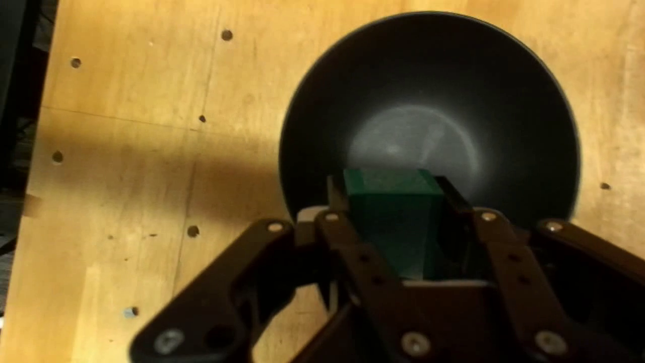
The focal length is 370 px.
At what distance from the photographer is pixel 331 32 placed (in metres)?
0.32

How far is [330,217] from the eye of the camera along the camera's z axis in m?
0.13

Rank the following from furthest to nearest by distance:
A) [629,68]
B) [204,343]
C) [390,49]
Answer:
[629,68], [390,49], [204,343]

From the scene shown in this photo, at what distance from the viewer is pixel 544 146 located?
0.23 metres

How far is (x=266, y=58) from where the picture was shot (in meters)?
0.32

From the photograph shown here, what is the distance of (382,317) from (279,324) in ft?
0.81

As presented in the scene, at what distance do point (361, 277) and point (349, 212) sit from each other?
0.150 feet

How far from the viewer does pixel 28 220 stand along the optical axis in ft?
1.08

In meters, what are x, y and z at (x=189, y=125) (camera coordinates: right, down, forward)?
(-0.118, -0.050, 0.322)

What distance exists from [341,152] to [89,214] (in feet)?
0.74

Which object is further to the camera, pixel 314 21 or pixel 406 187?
pixel 314 21

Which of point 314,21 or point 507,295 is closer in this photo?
point 507,295

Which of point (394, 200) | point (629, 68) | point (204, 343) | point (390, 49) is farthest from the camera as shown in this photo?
point (629, 68)

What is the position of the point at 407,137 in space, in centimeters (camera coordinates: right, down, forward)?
(6.5, -3.6, 29.0)

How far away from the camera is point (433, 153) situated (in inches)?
11.30

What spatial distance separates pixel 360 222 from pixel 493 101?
0.16 metres

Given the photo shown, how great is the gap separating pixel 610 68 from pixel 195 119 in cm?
34.0

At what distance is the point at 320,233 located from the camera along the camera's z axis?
118 mm

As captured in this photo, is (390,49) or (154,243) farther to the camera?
(154,243)

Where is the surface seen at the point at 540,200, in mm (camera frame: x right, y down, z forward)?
(138, 11, 236)

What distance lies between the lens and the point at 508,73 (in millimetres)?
235

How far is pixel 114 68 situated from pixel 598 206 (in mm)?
417

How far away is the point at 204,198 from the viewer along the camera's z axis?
1.026 ft
